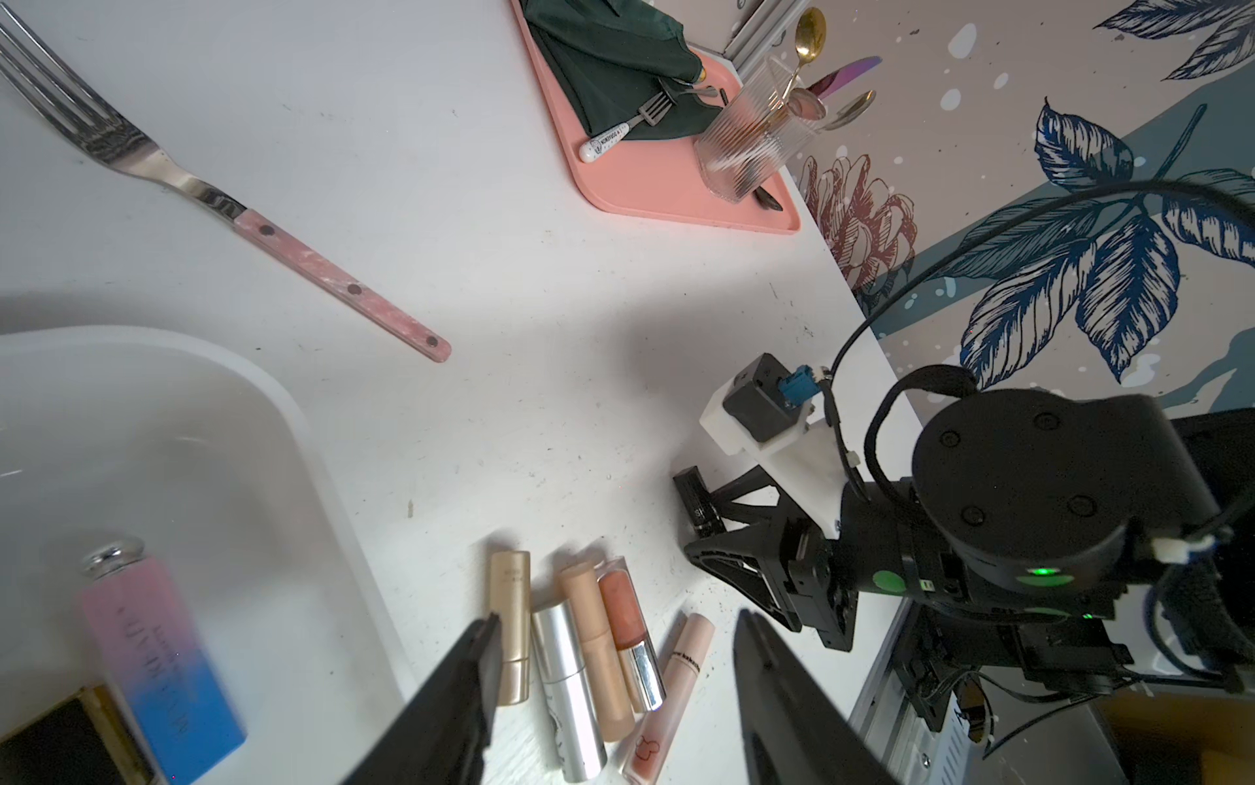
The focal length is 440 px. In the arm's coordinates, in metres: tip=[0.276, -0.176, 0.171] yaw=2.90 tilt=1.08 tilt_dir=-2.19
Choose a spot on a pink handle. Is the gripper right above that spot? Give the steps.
Pink handle: at (255, 227)
Going straight down, the gripper lands at: (431, 636)
Error right in the picture ≈ -0.121 m
Error up in the picture ≈ 0.169 m
Picture right, in the arm's axes = (cos(yaw), sin(yaw)) = (cos(2.90), sin(2.90)) = (-0.971, 0.239)
Picture up, in the arm's axes = (-sin(yaw), cos(yaw)) = (-0.239, -0.971)
Move = error right · picture right + error up · picture up = -0.121 · (-0.971, 0.239) + 0.169 · (-0.239, -0.971) = (0.077, -0.193) m
Target = tip + move = (0.276, -0.176) + (0.077, -0.193) = (0.353, -0.369) m
Distance to move = √(0.077² + (-0.193)²) = 0.208 m
Lined up (within 0.02 m)? 0.208 ≥ 0.02, so no
